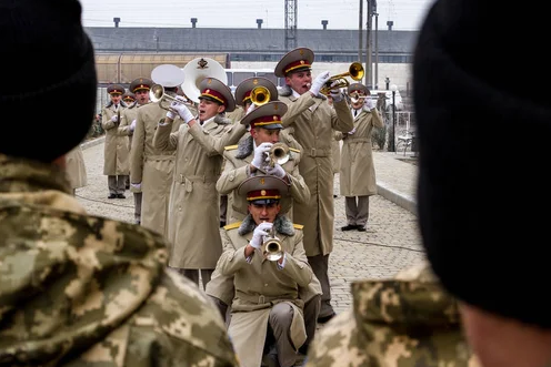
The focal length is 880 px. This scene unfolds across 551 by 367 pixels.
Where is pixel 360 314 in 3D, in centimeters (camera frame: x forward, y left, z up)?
(162, -16, -24)

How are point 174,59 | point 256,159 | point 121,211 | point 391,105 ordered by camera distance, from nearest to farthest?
point 256,159 → point 121,211 → point 391,105 → point 174,59

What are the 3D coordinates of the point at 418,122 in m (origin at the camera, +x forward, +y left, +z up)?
(1.16, -0.19, 0.08)

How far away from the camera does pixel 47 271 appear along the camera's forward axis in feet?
5.69

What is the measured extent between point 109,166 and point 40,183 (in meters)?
14.5

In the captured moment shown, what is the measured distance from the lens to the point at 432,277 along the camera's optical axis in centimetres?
153

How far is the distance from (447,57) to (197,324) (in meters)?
1.00

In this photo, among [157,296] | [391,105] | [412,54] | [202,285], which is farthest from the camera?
[391,105]

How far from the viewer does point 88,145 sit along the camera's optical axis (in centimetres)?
2997

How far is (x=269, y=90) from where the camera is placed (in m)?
7.85

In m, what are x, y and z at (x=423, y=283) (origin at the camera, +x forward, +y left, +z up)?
(1.53, -0.26, -0.17)

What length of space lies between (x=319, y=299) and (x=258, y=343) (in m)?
0.60

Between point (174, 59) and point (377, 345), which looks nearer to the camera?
point (377, 345)

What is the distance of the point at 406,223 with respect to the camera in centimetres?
1344

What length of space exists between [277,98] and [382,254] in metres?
3.58

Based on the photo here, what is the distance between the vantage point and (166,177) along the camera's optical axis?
990 centimetres

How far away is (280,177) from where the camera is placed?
21.4ft

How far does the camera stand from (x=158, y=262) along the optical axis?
1.87 m

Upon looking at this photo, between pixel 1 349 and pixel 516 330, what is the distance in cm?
112

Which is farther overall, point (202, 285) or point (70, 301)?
point (202, 285)

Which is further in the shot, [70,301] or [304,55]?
[304,55]

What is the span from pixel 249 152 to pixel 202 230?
106 centimetres

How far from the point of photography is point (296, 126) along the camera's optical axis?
26.0 feet
